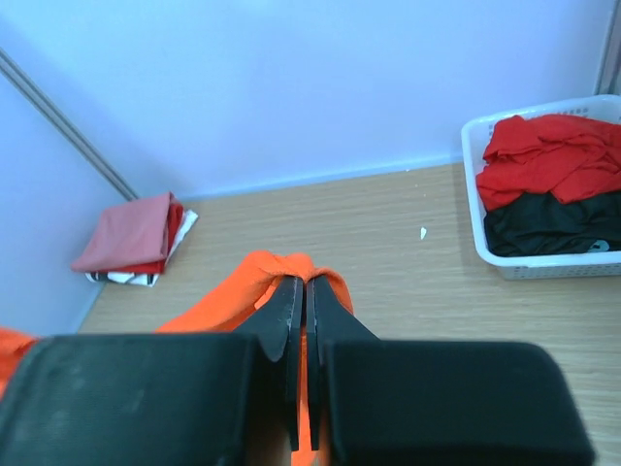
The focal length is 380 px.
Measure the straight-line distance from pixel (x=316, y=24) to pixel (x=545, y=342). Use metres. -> About 0.643 m.
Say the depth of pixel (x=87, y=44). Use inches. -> About 31.4 in.
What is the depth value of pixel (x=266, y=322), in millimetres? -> About 89 mm.
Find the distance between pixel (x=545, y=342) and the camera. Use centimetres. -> About 53.7 cm.
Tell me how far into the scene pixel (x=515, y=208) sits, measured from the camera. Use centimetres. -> About 58.9 cm.
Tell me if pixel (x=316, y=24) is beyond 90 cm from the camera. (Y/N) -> N.
